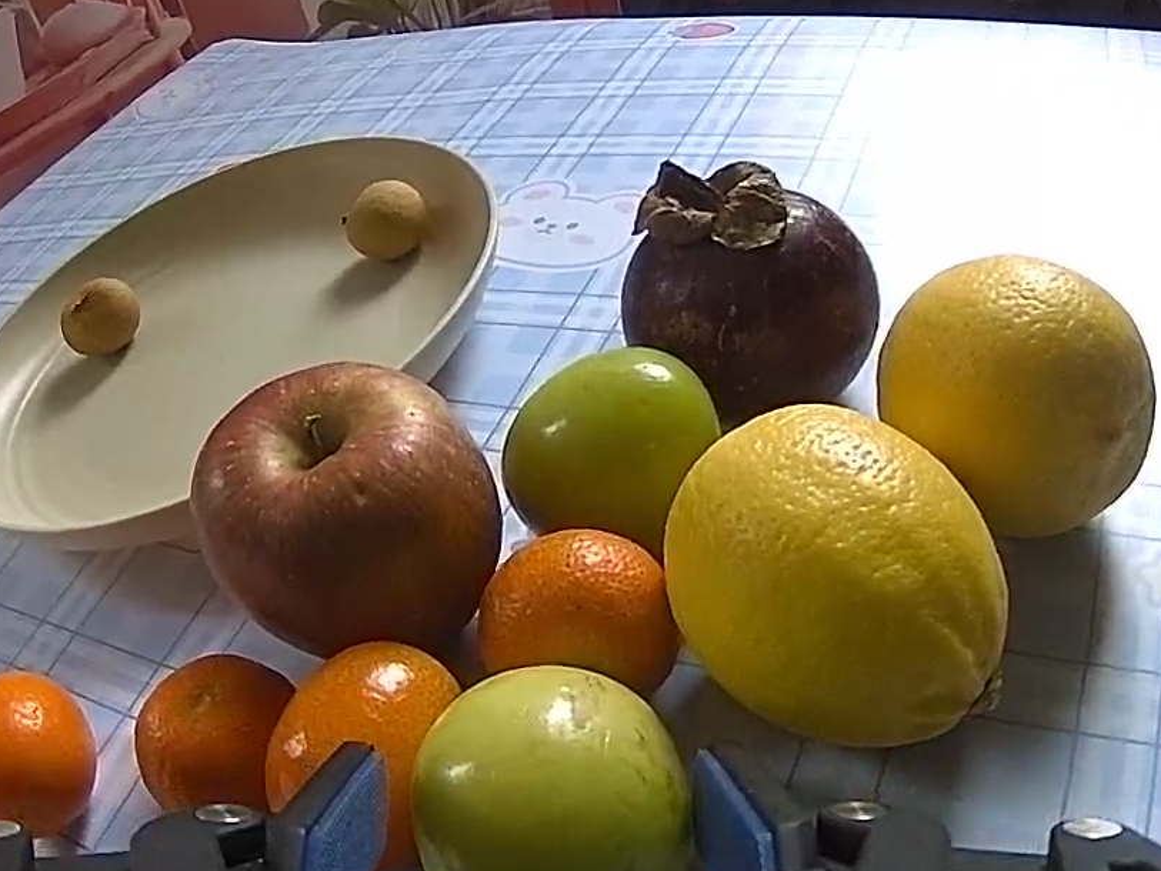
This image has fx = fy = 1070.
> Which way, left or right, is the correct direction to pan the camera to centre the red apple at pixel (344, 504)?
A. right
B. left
B.
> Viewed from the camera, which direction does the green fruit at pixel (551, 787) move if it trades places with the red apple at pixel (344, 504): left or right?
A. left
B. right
A.
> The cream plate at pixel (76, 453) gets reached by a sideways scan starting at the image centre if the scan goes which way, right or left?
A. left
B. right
A.
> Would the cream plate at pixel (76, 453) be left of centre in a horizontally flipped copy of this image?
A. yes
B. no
B.
